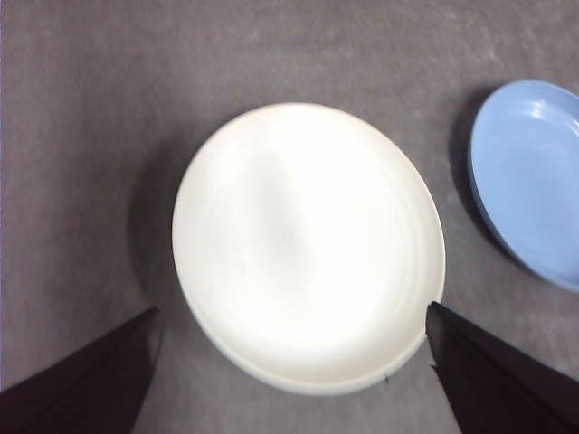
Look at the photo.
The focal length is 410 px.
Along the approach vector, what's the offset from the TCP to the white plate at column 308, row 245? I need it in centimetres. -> 18.0 centimetres
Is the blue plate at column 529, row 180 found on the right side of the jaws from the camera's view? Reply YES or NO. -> YES
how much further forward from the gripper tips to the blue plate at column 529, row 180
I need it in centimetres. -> 27.7 centimetres
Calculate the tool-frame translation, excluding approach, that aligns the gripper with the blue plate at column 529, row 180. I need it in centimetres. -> right: 22.2 centimetres, down: 3.4 centimetres
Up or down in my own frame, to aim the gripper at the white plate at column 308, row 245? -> down
